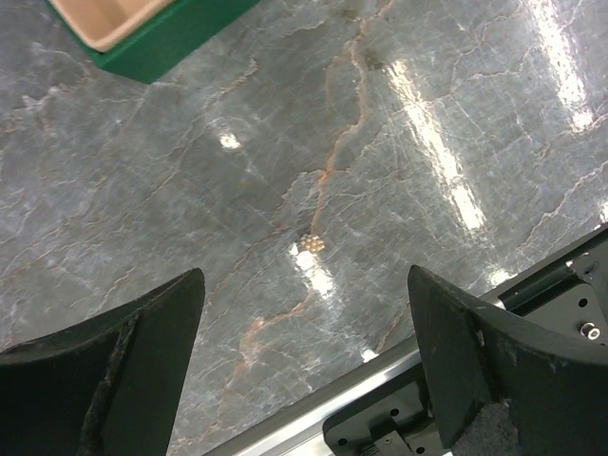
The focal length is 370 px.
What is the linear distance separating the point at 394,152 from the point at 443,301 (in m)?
0.116

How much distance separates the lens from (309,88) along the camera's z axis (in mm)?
192

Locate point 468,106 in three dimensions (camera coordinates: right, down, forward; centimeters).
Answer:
(8.8, -6.7, 20.4)

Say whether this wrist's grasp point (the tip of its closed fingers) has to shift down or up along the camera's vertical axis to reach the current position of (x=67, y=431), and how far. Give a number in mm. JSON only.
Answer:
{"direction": "down", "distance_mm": 19}

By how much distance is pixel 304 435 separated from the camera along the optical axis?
0.252 m

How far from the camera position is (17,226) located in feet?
0.642

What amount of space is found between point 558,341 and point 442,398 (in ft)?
0.155

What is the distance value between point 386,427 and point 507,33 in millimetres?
249

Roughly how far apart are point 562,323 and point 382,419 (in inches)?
5.23

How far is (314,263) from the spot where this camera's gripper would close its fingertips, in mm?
70

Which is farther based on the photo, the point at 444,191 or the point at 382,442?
the point at 382,442

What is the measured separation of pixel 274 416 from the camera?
0.246 meters

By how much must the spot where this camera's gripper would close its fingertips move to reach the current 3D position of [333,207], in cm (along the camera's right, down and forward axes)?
(1.5, -3.1, 6.2)

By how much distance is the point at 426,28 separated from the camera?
0.623 ft

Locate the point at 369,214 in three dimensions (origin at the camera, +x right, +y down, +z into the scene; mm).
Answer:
(34, -9, 215)

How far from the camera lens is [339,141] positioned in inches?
7.92

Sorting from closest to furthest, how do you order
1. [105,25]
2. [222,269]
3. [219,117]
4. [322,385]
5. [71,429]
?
[71,429] → [105,25] → [219,117] → [222,269] → [322,385]

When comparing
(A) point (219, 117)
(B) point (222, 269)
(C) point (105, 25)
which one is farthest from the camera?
(B) point (222, 269)

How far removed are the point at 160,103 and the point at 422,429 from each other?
0.854 ft

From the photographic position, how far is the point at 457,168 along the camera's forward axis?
213mm

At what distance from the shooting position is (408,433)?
0.828ft

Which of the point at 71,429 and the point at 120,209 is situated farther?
the point at 120,209

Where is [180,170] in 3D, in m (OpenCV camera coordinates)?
(-0.069, -0.031, 0.197)

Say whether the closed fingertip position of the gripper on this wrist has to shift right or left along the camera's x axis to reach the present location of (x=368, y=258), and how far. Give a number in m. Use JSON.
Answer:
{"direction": "right", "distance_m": 0.036}

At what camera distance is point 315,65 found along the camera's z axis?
0.622ft

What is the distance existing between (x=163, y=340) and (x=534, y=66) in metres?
0.225
